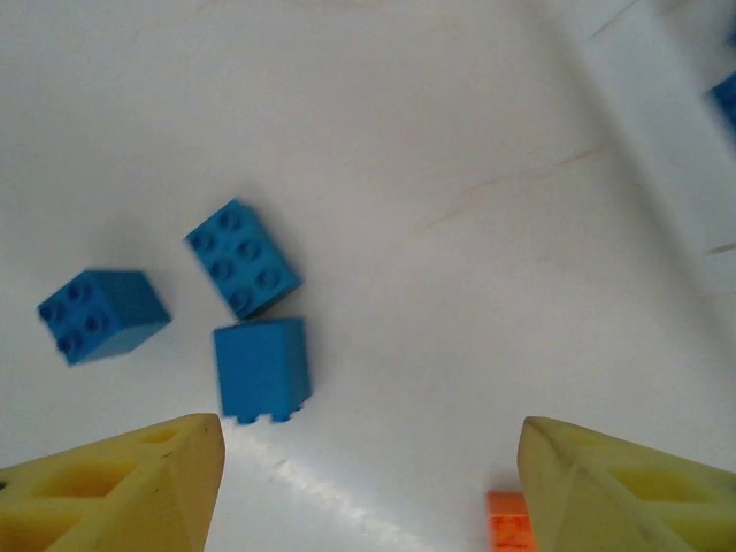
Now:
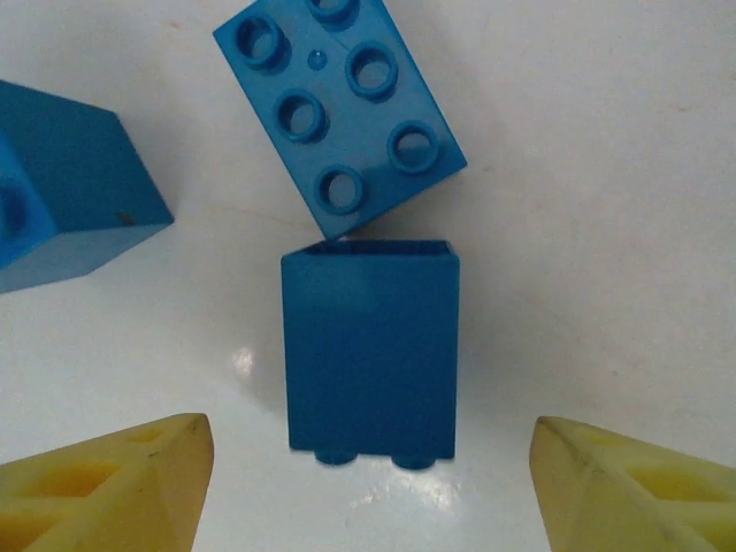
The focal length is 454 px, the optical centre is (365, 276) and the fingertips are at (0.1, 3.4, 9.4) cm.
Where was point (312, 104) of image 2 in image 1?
[225, 264]
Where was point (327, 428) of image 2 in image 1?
[240, 403]
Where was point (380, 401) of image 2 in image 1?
[262, 388]
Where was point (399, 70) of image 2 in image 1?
[260, 248]
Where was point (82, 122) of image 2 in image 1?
[128, 278]
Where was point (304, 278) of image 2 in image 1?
[224, 337]
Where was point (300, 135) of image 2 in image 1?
[220, 277]
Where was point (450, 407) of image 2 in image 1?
[296, 387]
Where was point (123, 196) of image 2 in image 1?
[148, 309]
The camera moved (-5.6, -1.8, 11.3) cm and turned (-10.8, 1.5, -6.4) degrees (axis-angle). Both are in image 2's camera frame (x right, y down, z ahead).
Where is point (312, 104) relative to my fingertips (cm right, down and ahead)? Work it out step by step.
In image 1: (225, 264)
Lens distortion: small
Corrected for the turn = (225, 264) rotated by (10.8, -1.5, 6.4) degrees = (215, 160)
Shift in x = 215 − 312 = -97 px
Pixels from centre = 215 − 365 = -150 px
Depth = (focal length × move right − pixels from centre × move ahead) / shift = (454 × (-5.6) − (-150) × 11.3) / (-97) = (-2542.4 − (-1695)) / (-97) = -847.4 / (-97) = 8.7 cm
Right of the camera = (x − centre x) × depth / focal length = (312 − 365) × 8.7 / 454 = -1.0 cm
Down from the camera = (y − centre y) × depth / focal length = (104 − 276) × 8.7 / 454 = -3.3 cm
Offset = (right, down, depth) − fingertips = (-1.0, -3.3, 8.7) − (0.1, 3.4, 9.4) = (-1.1, -6.7, -0.7) cm
Between the fingers? no
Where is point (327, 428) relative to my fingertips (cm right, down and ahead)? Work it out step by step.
In image 1: (240, 403)
Lens distortion: small
Corrected for the turn = (240, 403) rotated by (10.8, -1.5, 6.4) degrees = (223, 300)
Shift in y = 300 − 428 = -128 px
Pixels from centre = 300 − 276 = 24 px
Depth = (focal length × move down − pixels from centre × move ahead) / shift = (454 × (-1.8) − 24 × 11.3) / (-128) = (-817.2 − 271.2) / (-128) = -1088.4 / (-128) = 8.5 cm
Right of the camera = (x − centre x) × depth / focal length = (327 − 365) × 8.5 / 454 = -0.7 cm
Down from the camera = (y − centre y) × depth / focal length = (428 − 276) × 8.5 / 454 = 2.8 cm
Offset = (right, down, depth) − fingertips = (-0.7, 2.8, 8.5) − (0.1, 3.4, 9.4) = (-0.8, -0.6, -0.9) cm
Between the fingers? yes
